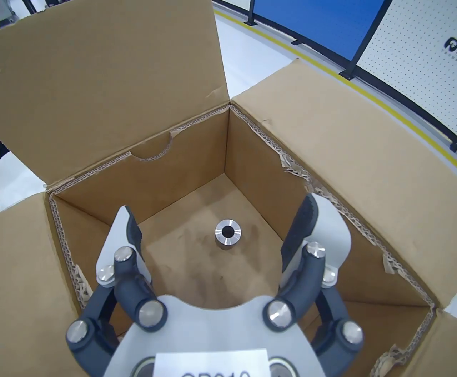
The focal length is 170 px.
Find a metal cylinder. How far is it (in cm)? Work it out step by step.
Position in the image: (227, 232)
Opposite edges: (216, 242), (238, 224)
Span in pixels = √((238 - 216)² + (242 - 224)²) = 28 px
Real span ≈ 4.0 cm
Distance from the camera = focal length × real span / span in pixels = 170 × 4.0 / 28 = 24.3 cm
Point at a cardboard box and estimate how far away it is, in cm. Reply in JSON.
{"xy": [118, 109], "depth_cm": 16.3}
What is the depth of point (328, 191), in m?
0.167
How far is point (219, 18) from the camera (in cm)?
217.4
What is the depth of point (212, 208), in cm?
31.8
